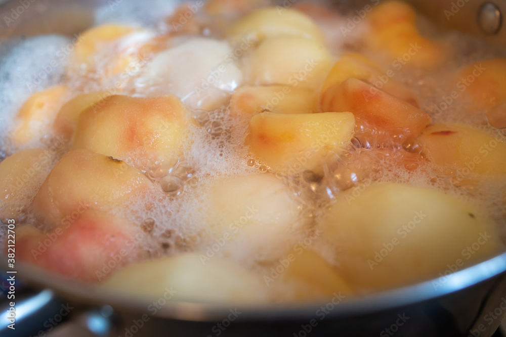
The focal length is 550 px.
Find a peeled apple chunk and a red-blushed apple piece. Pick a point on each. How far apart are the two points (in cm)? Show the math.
Peeled apple chunk: pixel (404, 234), depth ≈ 20.8 cm
Red-blushed apple piece: pixel (87, 186), depth ≈ 22.5 cm
Offset in the image plane ≈ 12.5 cm
Depth offset = 22.5 - 20.8 = 1.7 cm
Total distance = √(offset in the image plane² + depth offset²) = √(12.5² + 1.7²) = 12.6 cm
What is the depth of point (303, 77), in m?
0.29
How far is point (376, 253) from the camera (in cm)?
20.6
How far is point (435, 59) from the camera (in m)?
0.31
